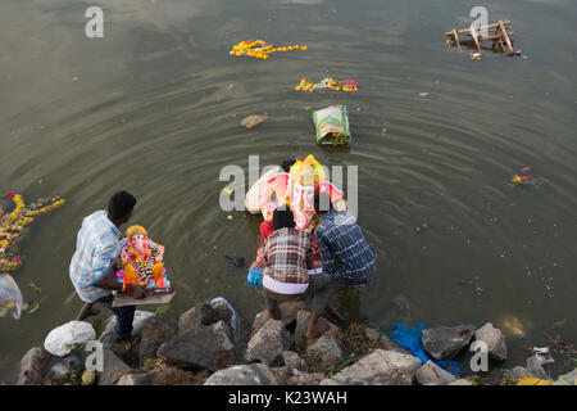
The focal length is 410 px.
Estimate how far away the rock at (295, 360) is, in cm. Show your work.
Endpoints: (283, 360), (304, 360)
Physical size: about 22.1 cm
Size in pixels = 304 - 283 = 21 px
Distance = focal length * physical size / size in pixels = 410 * 22.1 / 21 = 431.5 cm
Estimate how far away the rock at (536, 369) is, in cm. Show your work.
Endpoints: (530, 356), (546, 379)
Physical size: about 30.7 cm
Size in pixels = sqrt((546 - 530)^2 + (379 - 356)^2) = 28 px
Distance = focal length * physical size / size in pixels = 410 * 30.7 / 28 = 449.5 cm
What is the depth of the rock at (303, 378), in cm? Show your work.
Endpoints: (289, 377), (323, 379)
Physical size: about 31.4 cm
Size in pixels = sqrt((323 - 289)^2 + (379 - 377)^2) = 34 px
Distance = focal length * physical size / size in pixels = 410 * 31.4 / 34 = 378.6 cm
